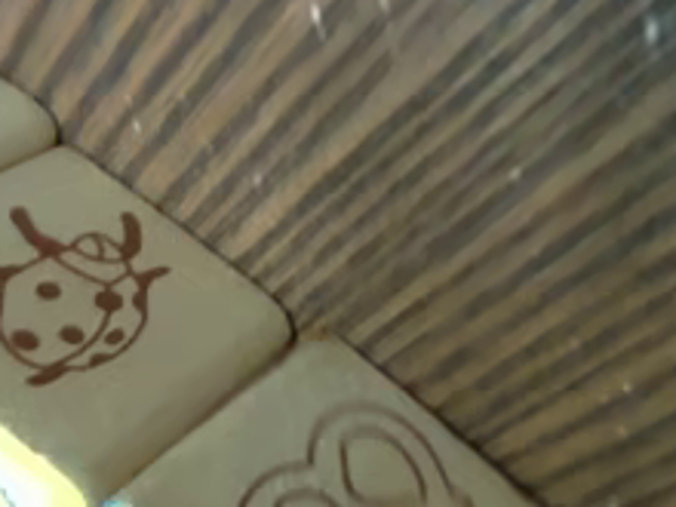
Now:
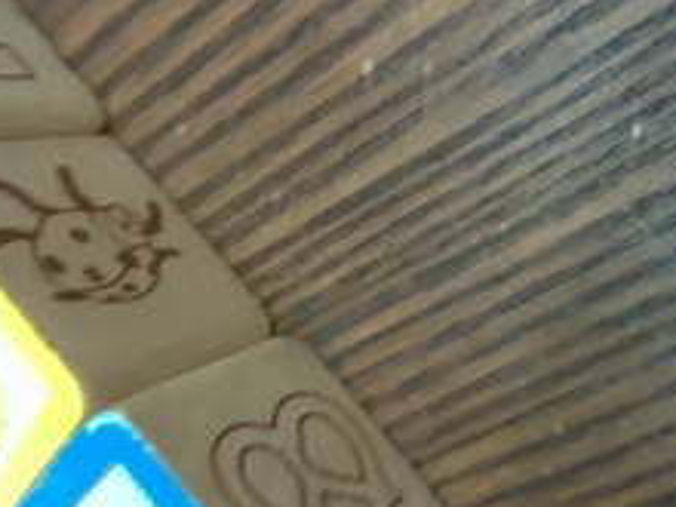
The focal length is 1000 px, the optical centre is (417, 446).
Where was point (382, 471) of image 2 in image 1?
[443, 475]
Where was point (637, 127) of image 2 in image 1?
[651, 27]
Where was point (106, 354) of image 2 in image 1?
[99, 436]
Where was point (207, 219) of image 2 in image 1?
[192, 217]
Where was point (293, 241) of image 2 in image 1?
[288, 226]
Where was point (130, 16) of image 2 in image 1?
[46, 7]
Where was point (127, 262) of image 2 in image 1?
[108, 305]
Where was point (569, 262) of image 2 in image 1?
[602, 202]
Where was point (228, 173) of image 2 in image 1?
[200, 163]
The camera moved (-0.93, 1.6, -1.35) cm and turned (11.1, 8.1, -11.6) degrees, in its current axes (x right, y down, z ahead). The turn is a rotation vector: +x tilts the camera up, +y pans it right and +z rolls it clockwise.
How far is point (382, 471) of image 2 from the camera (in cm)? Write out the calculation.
Same point in image 1: (443, 475)
Lens distortion: small
Corrected for the turn = (443, 475) rotated by (-11.1, -8.1, 11.6) degrees = (274, 663)
Parallax in y = 663 - 471 = 192 px
Pixels from centre = 663 - 446 = 217 px
Depth = (focal length * move down - pixels from centre * move ahead) / parallax = (1000 * 1.6 - 217 * (-1.35)) / 192 = (1600 - (-292.95)) / 192 = 1892.95 / 192 = 9.9 cm
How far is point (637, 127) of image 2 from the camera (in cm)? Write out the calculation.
Same point in image 1: (651, 27)
Lens distortion: small
Corrected for the turn = (651, 27) rotated by (-11.1, -8.1, 11.6) degrees = (552, 283)
Parallax in y = 283 - 127 = 156 px
Pixels from centre = 283 - 446 = -163 px
Depth = (focal length * move down - pixels from centre * move ahead) / parallax = (1000 * 1.6 - (-163) * (-1.35)) / 156 = (1600 - 220.05) / 156 = 1379.95 / 156 = 8.8 cm
